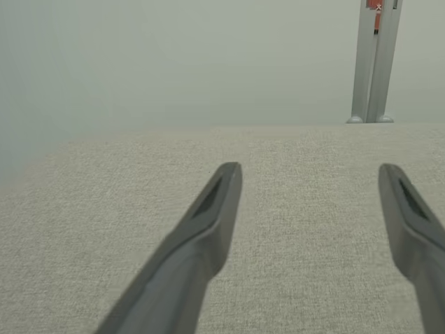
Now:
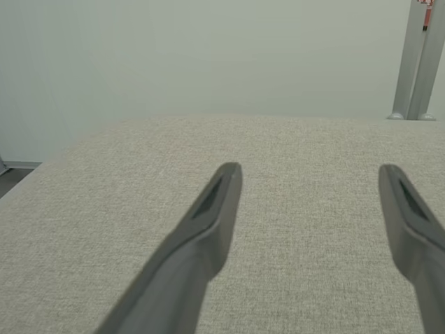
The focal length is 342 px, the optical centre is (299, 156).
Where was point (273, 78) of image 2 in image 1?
[230, 88]
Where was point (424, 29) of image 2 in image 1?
[375, 32]
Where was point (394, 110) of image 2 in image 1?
[353, 113]
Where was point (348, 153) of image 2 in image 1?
[299, 160]
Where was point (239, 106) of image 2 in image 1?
[198, 118]
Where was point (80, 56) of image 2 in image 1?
[26, 75]
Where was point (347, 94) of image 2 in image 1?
[305, 100]
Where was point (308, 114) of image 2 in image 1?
[268, 122]
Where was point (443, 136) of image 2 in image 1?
[391, 138]
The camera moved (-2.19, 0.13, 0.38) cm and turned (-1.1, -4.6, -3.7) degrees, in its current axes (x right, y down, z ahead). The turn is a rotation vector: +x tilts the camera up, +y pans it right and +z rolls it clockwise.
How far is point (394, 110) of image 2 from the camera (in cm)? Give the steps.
Match in image 1: (353, 113)
Lens distortion: small
With the camera's turn undone = (353, 113) rotated by (1.1, 4.6, 3.7) degrees = (385, 110)
Shift in x = 385 - 394 = -9 px, too small to triangulate
Depth: about 74.7 cm
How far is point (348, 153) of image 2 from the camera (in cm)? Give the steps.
Match in image 1: (299, 160)
Lens distortion: small
With the camera's turn undone = (299, 160) rotated by (1.1, 4.6, 3.7) degrees = (326, 154)
Shift in x = 326 - 348 = -22 px
Pixels from centre = 326 - 299 = 27 px
Depth = (focal length * move right - pixels from centre * move ahead) / shift = (342 * (-2.19) - 27 * 0.38) / (-22) = (-748.98 - 10.26) / (-22) = -759.24 / (-22) = 34.5 cm
